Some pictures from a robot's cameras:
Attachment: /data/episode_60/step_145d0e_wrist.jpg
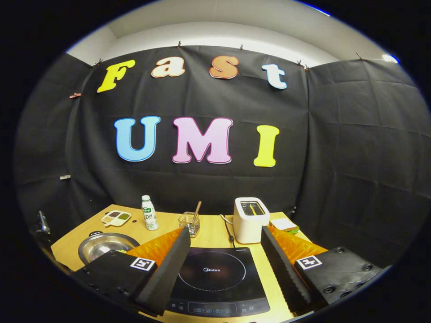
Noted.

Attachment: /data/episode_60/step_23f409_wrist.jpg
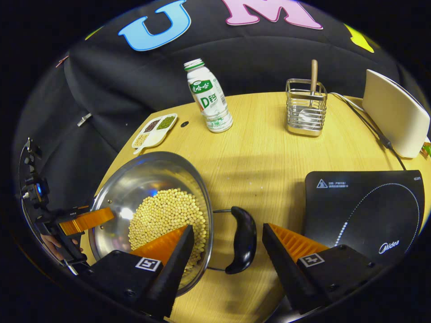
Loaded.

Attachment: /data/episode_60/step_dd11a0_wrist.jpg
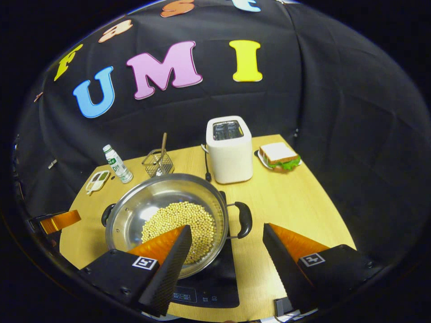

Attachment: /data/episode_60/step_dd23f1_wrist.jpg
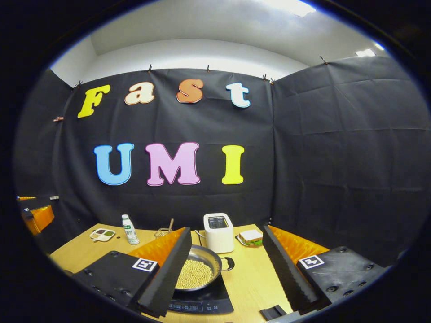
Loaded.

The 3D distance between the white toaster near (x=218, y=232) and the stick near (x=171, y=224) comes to 0.291 m.
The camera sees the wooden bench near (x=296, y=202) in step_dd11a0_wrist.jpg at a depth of 0.337 m.
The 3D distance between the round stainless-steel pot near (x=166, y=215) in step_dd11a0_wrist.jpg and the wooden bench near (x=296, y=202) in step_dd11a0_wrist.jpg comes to 0.347 m.
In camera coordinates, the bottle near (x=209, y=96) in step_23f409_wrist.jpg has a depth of 0.266 m.
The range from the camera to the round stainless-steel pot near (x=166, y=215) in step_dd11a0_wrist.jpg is 0.322 m.
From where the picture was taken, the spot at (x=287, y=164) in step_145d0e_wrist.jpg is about 0.953 m away.
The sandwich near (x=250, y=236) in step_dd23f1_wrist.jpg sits 0.605 m from the camera.
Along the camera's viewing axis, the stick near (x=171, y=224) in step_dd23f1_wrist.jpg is 0.677 m out.
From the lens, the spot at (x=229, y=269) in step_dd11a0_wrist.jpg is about 0.199 m away.
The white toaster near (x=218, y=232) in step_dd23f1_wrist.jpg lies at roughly 0.534 m from the camera.
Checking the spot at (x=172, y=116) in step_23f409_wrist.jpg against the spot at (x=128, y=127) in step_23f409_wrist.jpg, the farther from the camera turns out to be the spot at (x=128, y=127) in step_23f409_wrist.jpg.
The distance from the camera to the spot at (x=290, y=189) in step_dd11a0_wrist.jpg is 0.379 m.
